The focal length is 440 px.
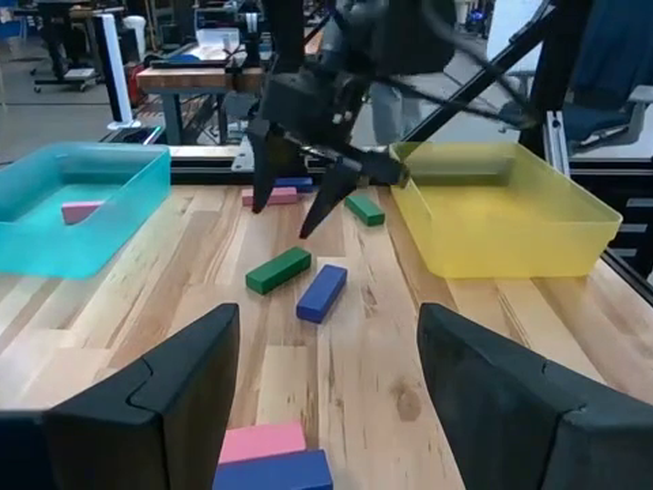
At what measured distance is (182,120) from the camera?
1.742 m

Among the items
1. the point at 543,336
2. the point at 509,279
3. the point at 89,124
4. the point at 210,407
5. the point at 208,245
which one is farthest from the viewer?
the point at 89,124

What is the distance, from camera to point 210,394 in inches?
3.06

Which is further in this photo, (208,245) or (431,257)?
(208,245)

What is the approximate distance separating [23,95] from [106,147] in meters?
5.430

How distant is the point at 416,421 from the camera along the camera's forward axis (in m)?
0.311

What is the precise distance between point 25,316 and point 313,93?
0.330 meters

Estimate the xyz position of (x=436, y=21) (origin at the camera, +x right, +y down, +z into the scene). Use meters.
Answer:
(0.074, -0.153, 0.307)

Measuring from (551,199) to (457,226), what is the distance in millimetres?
193

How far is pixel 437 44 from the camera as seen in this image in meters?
0.315

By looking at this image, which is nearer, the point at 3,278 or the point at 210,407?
the point at 210,407

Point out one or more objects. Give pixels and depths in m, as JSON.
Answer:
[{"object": "pink block", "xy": [261, 438], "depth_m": 0.277}]

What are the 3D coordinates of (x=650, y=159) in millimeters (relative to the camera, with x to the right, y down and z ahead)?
(505, -133, 721)

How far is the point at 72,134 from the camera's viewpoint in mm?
3639

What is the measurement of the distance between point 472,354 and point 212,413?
49 millimetres

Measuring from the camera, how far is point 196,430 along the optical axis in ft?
0.235

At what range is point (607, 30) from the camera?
2.238 metres

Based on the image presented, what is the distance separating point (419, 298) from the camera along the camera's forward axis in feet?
1.426
